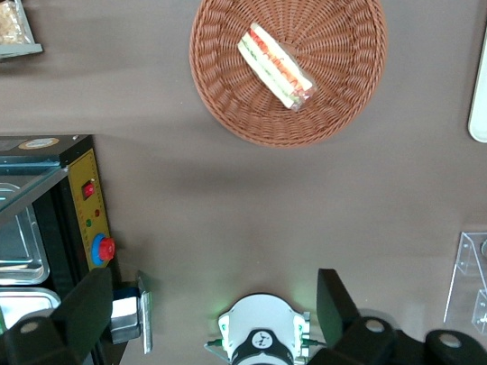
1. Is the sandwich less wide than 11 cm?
Yes.
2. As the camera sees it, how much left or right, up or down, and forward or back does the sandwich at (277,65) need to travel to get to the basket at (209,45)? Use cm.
left by 10.1, up by 4.6, forward by 5.4
